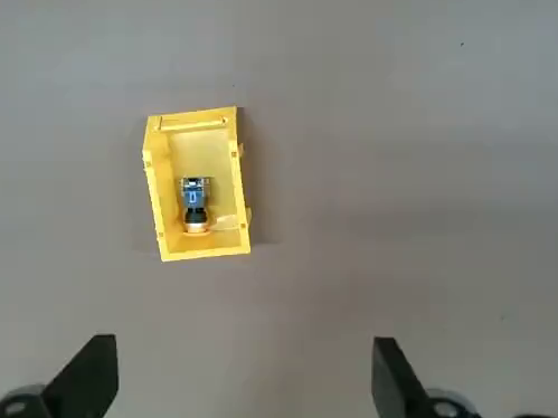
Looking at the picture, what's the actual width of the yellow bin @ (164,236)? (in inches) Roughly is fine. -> 4 in
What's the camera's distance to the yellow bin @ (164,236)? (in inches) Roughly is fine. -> 21 in
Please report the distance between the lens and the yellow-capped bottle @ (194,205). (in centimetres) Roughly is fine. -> 56 cm
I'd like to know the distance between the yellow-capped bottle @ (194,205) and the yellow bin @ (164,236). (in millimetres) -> 59 mm
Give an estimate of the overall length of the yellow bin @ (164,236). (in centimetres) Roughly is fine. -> 19 cm
